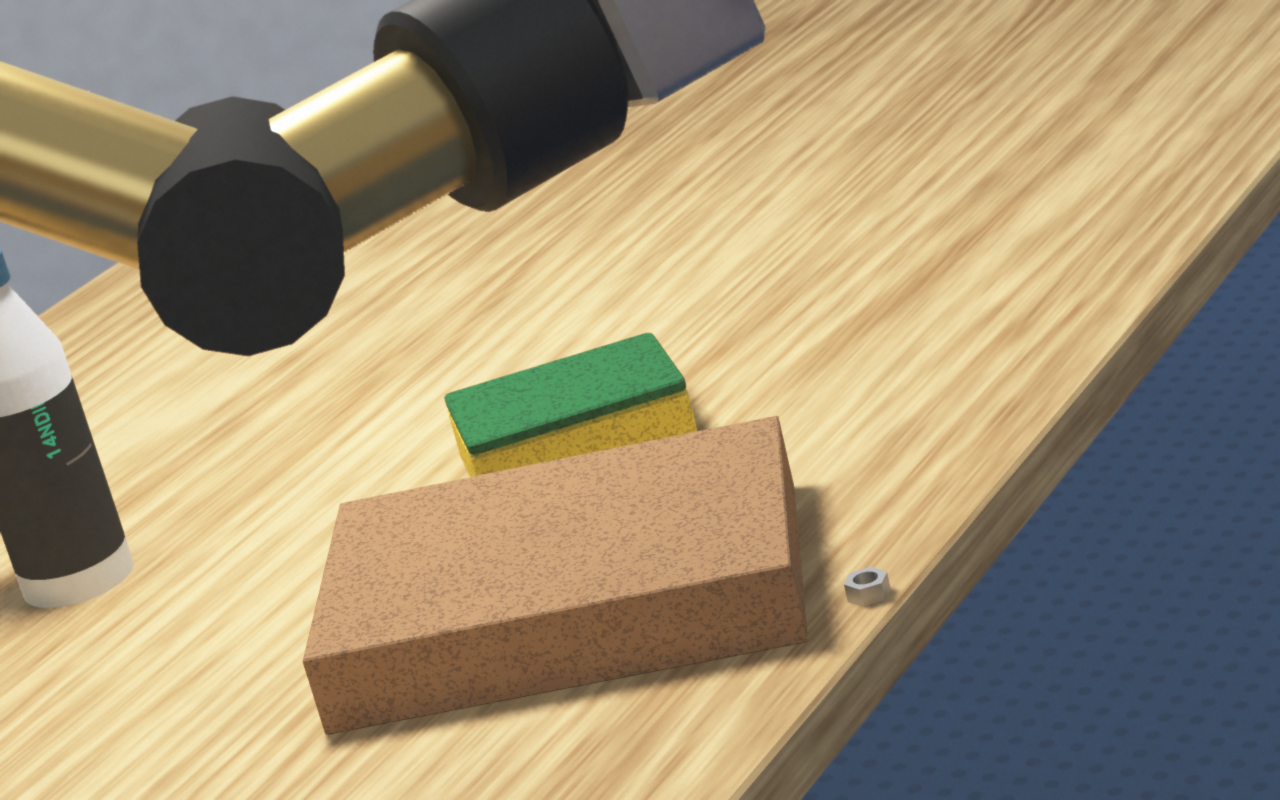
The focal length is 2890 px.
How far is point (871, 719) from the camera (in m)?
2.901
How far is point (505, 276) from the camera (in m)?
1.604
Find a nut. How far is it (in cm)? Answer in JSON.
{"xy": [867, 586], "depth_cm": 116.7}
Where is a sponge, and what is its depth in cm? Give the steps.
Pixel: (571, 407)
Opposite edges: (455, 436), (684, 378)
Size in pixels = √((684 − 455)² + (436 − 378)²) = 236 px
Real size ≈ 10.9 cm
Distance from the camera = focal length × real size / size in pixels = 2890 × 10.9 / 236 = 133.5 cm
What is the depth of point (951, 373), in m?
1.355
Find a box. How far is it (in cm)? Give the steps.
Pixel: (558, 576)
Opposite edges: (312, 621), (797, 527)
Size in pixels = √((797 − 312)² + (621 − 527)²) = 494 px
Real size ≈ 20.3 cm
Distance from the camera = focal length × real size / size in pixels = 2890 × 20.3 / 494 = 118.8 cm
